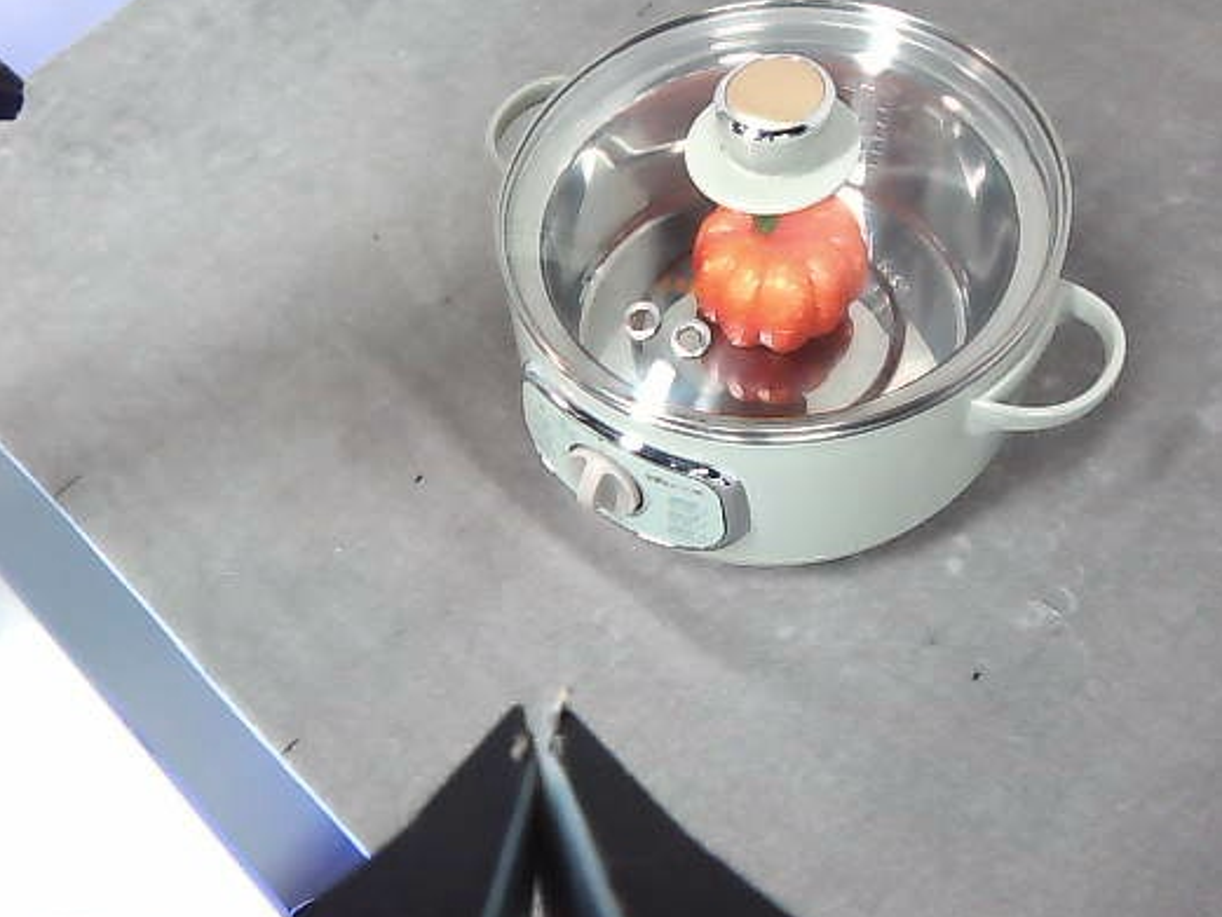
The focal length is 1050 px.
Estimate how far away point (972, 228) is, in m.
0.479
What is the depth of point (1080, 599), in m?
0.496
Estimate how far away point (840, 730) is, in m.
0.487
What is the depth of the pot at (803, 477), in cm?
42.6
